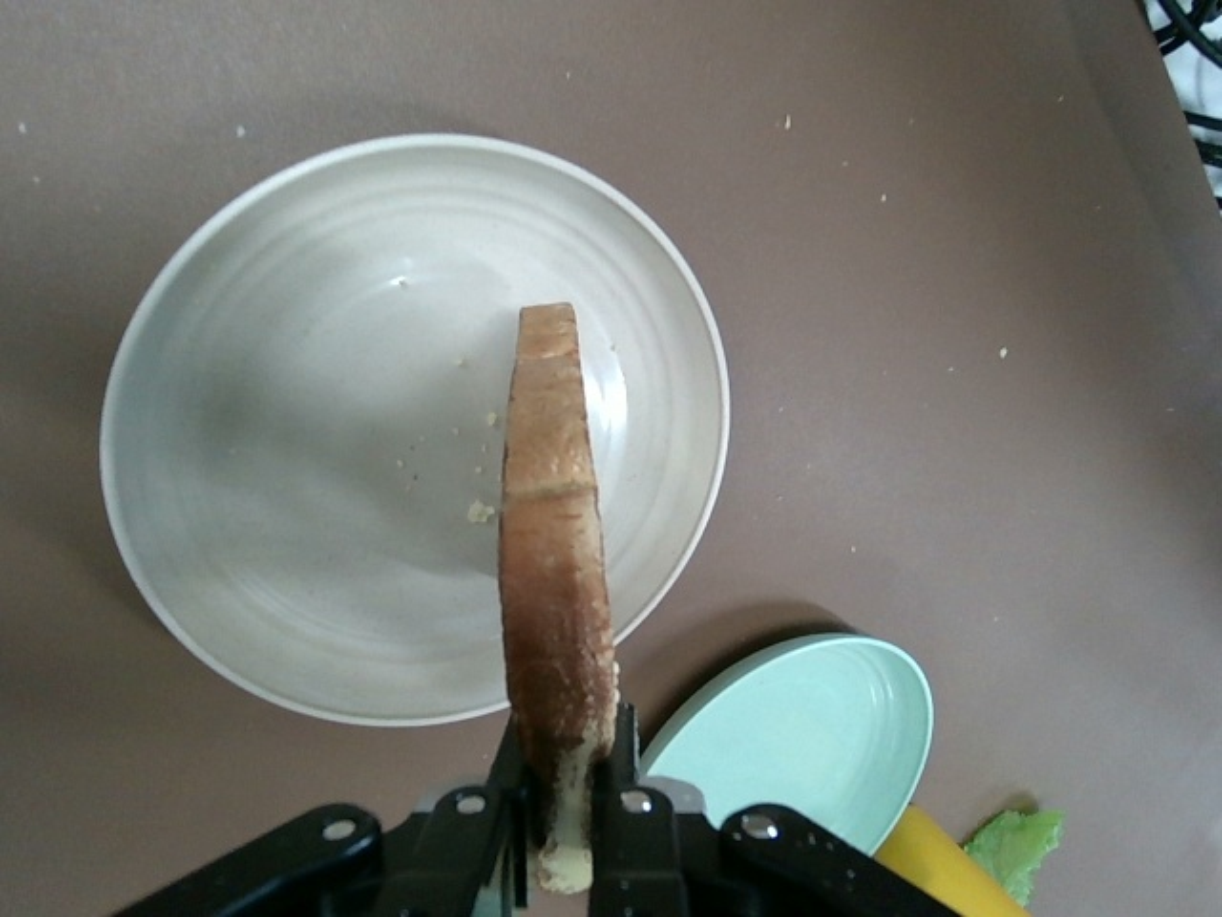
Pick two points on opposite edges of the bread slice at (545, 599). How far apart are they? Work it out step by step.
Physical span ≈ 1.8 cm
Opposite edges: (503, 604), (606, 594)
Span in the image = sqrt((606 - 503)^2 + (604 - 594)^2) = 103 px
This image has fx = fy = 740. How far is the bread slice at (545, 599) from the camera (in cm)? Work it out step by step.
Distance = focal length * physical span / span in the image = 740 * 1.8 / 103 = 12.9 cm
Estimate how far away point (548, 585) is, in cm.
12.7
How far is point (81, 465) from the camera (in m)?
0.21
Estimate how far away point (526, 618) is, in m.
0.13
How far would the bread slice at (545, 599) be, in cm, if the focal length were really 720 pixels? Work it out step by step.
Distance = focal length * physical span / span in the image = 720 * 1.8 / 103 = 12.6 cm
